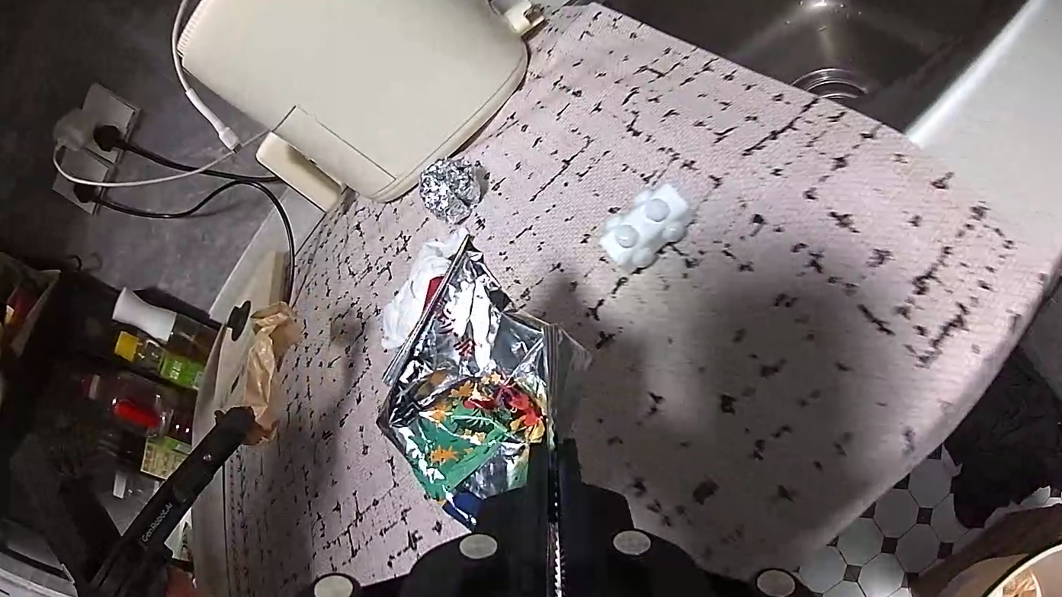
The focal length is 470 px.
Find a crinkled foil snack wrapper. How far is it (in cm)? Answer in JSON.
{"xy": [484, 380], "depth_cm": 13.9}
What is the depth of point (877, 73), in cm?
32.9
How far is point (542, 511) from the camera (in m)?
0.094
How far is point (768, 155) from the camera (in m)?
0.187
